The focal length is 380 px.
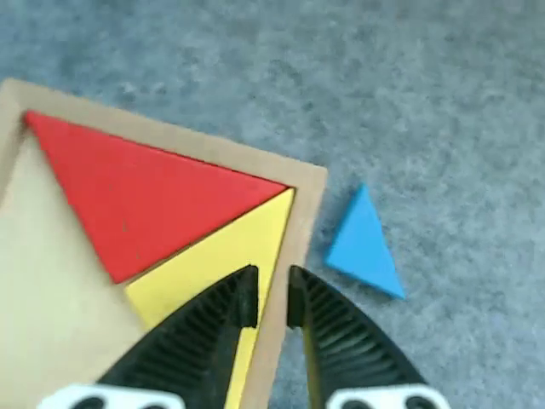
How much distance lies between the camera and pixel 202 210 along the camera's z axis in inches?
5.45

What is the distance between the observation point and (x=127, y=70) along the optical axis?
0.490ft

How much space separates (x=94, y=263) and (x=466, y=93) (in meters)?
0.164

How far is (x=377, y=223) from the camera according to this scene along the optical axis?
0.147 meters

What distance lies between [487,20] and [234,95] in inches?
4.61

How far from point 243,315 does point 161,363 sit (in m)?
0.033

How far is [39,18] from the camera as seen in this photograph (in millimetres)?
147

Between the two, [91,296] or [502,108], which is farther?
[502,108]

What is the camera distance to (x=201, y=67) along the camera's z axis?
153 mm

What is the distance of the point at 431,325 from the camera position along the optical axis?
153mm

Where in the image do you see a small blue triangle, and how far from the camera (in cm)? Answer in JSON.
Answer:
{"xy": [362, 245], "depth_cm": 14.5}

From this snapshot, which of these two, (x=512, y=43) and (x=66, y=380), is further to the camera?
(x=512, y=43)

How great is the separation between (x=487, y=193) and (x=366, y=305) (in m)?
0.070

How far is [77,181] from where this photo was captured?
135 millimetres

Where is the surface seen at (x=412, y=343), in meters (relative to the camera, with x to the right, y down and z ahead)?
(0.051, 0.055, 0.152)

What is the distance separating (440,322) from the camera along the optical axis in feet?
0.504

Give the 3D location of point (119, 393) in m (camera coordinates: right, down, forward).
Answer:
(-0.031, 0.036, 0.074)
